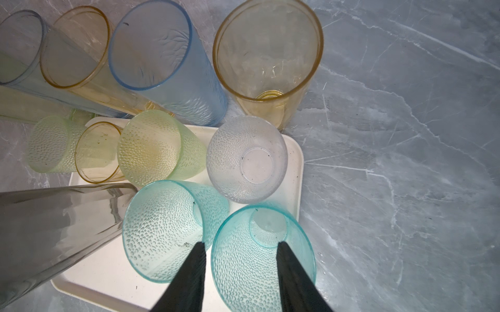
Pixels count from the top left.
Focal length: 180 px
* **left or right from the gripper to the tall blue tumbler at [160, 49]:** left
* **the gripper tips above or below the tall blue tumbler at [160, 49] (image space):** below
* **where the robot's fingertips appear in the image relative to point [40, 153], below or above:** below
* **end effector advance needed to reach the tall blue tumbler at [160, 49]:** 164 millimetres
